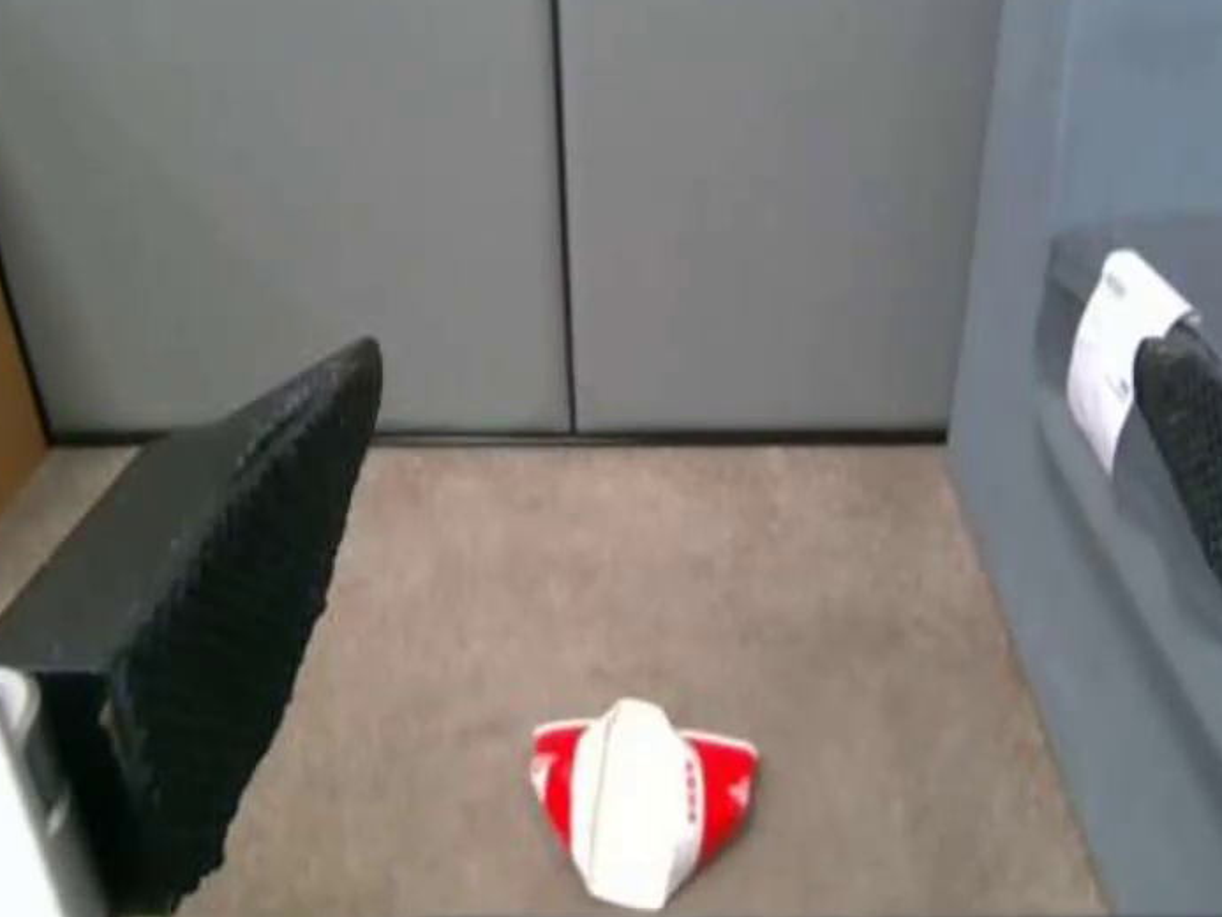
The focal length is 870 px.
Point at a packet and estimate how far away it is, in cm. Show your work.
Position in the image: (640, 801)
Edge pixels: (531, 763), (730, 844)
Size in pixels = sqrt((730 - 531)**2 + (844 - 763)**2) = 215 px
True size ~ 14.9 cm
Depth = focal length * true size / size in pixels = 870 * 14.9 / 215 = 60.3 cm
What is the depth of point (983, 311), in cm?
79.5
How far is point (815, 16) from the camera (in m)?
0.797
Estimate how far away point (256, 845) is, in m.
0.599
